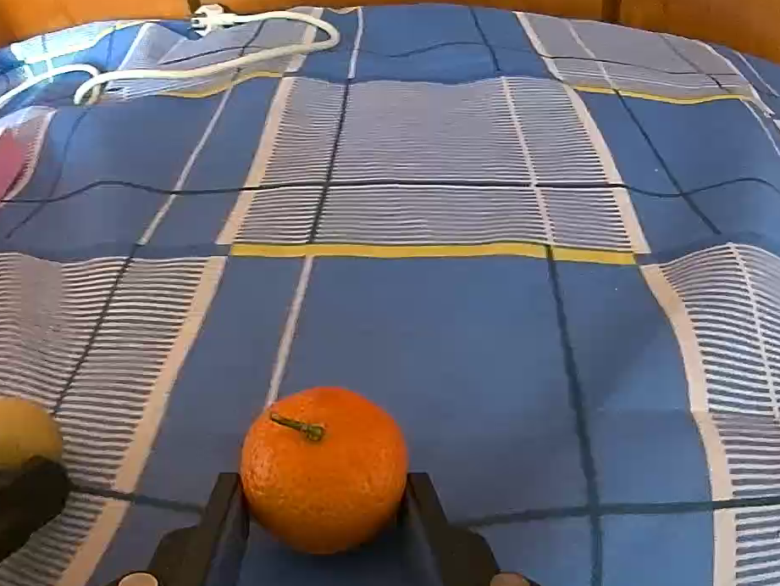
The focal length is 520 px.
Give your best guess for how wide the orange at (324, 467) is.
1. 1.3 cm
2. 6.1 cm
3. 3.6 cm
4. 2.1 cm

3

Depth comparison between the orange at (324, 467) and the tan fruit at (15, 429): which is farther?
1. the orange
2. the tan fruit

2

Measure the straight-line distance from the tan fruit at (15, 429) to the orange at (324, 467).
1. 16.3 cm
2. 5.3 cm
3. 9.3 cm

3

